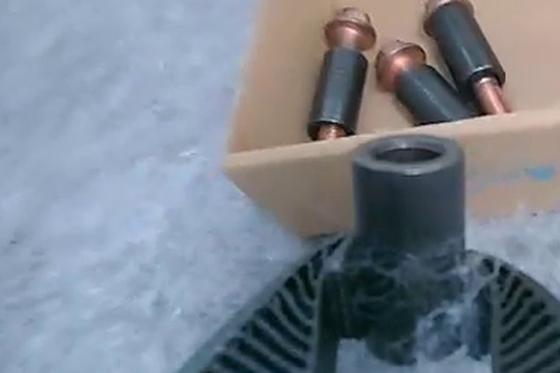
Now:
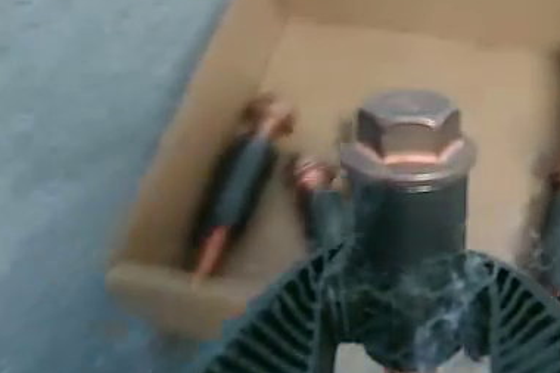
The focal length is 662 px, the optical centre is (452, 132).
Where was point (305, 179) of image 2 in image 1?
[392, 70]
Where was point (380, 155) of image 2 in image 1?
moved
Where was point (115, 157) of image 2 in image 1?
[227, 121]
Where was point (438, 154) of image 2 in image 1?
moved
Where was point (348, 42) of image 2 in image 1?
out of view
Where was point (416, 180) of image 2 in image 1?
moved
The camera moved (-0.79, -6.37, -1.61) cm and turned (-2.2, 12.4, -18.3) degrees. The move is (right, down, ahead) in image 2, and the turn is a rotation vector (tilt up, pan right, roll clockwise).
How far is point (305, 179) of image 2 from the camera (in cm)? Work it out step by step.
Match in image 1: (392, 70)
Lens distortion: small
Without the rotation = (392, 70) rotated by (2.2, -12.4, 18.3) degrees = (272, 2)
Shift in y = 2 - 179 = -177 px
Pixels from centre = 2 - 132 = -130 px
Depth = (focal length × move down - pixels from centre × move ahead) / shift = (662 × (-6.37) - (-130) × (-1.61)) / (-177) = (-4216.94 - 209.3) / (-177) = -4426.24 / (-177) = 25.0 cm
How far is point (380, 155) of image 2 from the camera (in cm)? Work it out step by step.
Match in image 1: it moved, so can't triangulate
Depth by eye ≈ 10.1 cm
